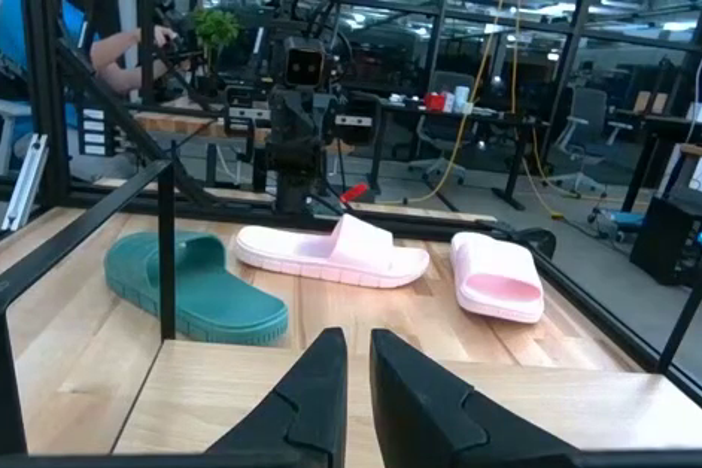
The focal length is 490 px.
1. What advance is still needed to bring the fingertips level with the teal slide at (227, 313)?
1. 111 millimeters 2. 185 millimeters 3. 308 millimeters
3
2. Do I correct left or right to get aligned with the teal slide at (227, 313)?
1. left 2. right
1
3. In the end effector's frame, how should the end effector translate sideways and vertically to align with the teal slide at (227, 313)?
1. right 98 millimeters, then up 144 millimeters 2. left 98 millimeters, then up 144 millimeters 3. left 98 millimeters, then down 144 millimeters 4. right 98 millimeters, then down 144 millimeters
3
